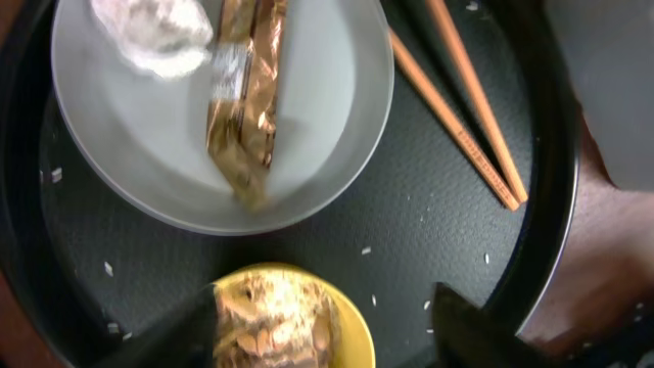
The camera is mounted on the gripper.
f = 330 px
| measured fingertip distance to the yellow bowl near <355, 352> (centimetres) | 12.7 |
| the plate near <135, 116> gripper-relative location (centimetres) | left: 11.5 / up: 2.2 / forward: 12.4 |
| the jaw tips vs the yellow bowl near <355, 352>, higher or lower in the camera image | higher |
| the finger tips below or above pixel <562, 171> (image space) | below |
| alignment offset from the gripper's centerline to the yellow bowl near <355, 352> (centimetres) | right: 1.7 / down: 10.8 |
